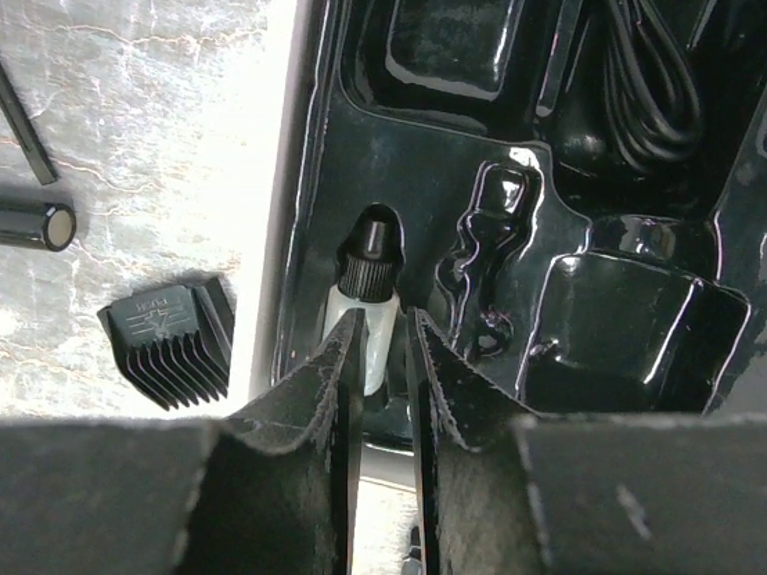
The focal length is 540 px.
Would moving the gripper left in the camera's view bring it closer to the black comb guard @ 169,334?
=> Yes.
If the small bottle @ 366,284 is dragged toward the black comb guard @ 169,334, which side of the small bottle @ 366,284 trails, right or left?
=> Right.
